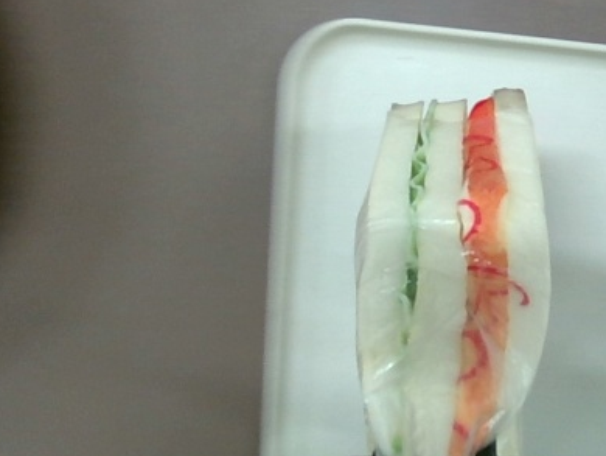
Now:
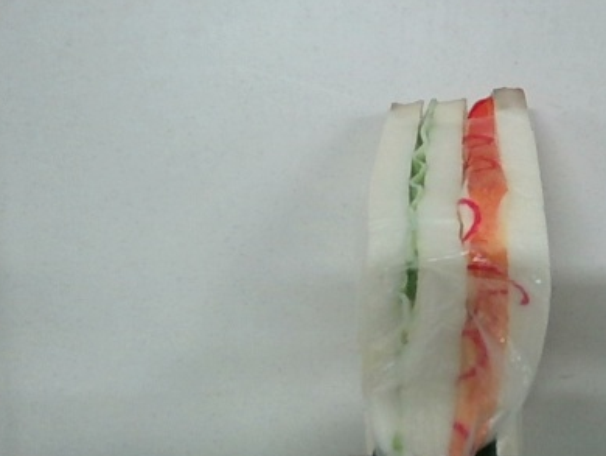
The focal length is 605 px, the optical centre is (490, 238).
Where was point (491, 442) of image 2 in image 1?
on the gripper
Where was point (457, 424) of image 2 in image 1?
moved
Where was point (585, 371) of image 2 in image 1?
out of view
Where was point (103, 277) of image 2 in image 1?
hidden
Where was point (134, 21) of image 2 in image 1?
hidden
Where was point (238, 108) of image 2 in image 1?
hidden
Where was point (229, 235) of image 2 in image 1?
hidden
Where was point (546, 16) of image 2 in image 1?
out of view
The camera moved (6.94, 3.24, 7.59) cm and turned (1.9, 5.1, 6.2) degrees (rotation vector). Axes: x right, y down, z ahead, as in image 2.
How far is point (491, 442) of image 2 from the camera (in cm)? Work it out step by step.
In image 1: it moves with the camera, so can't triangulate
Depth by eye ~ 13.2 cm
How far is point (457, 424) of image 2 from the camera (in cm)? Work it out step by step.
In image 1: it moved, so can't triangulate
Depth by eye ~ 12.7 cm
